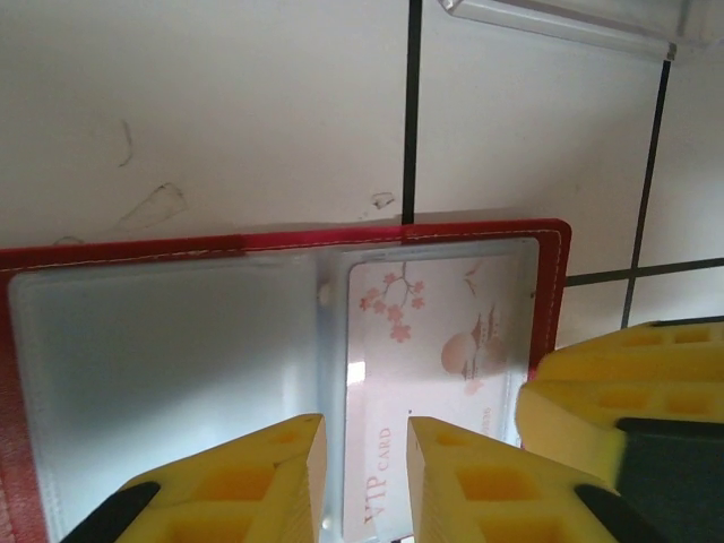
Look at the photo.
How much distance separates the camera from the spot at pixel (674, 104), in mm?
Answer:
159 mm.
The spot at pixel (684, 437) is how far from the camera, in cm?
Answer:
8 cm.
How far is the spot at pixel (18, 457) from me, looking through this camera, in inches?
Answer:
4 in.
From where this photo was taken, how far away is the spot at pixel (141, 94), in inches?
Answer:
4 in.
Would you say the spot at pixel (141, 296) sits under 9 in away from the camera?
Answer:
Yes.
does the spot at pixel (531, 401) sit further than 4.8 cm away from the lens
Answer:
Yes.
